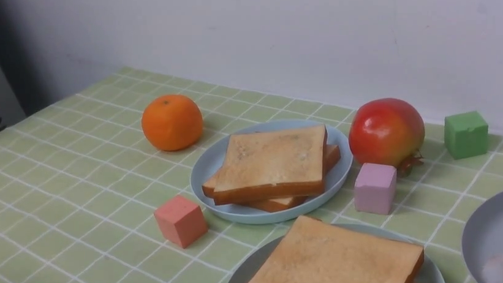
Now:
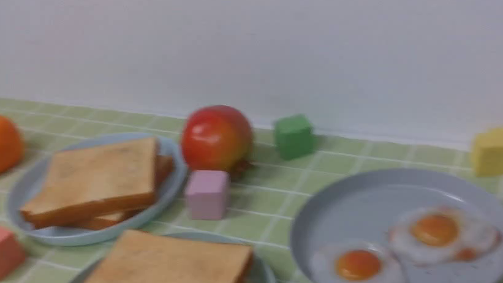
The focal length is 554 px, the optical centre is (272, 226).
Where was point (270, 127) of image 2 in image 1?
[441, 122]
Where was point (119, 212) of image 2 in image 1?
[291, 197]
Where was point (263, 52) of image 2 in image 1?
[445, 48]
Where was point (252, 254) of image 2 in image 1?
[422, 255]
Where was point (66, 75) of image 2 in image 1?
[244, 60]
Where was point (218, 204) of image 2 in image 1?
[385, 199]
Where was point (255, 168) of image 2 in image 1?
[423, 165]
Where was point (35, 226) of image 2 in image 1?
[216, 202]
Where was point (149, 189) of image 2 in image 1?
[318, 178]
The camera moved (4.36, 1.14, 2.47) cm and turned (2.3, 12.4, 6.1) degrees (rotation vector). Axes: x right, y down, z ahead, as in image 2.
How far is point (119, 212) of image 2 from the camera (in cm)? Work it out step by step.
Same point in image 1: (291, 197)
Lens distortion: small
Corrected for the turn = (291, 197) rotated by (-2.3, -12.4, -6.1) degrees = (168, 224)
Disparity in x = 168 - 119 = 49 px
Pixels from centre = 168 - 272 = -104 px
Depth = (focal length * move right - pixels from centre * move ahead) / disparity = (554 * 4.36 - (-104) * 2.47) / 49 = (2415.44 - (-256.88)) / 49 = 2672.32 / 49 = 54.5 cm
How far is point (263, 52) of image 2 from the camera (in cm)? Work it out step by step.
Same point in image 1: (445, 48)
Lens distortion: small
Corrected for the turn = (445, 48) rotated by (-2.3, -12.4, -6.1) degrees = (301, 68)
Disparity in x = 301 - 263 = 38 px
Pixels from centre = 301 - 272 = 29 px
Depth = (focal length * move right - pixels from centre * move ahead) / disparity = (554 * 4.36 - 29 * 2.47) / 38 = (2415.44 - 71.63) / 38 = 2343.81 / 38 = 61.7 cm
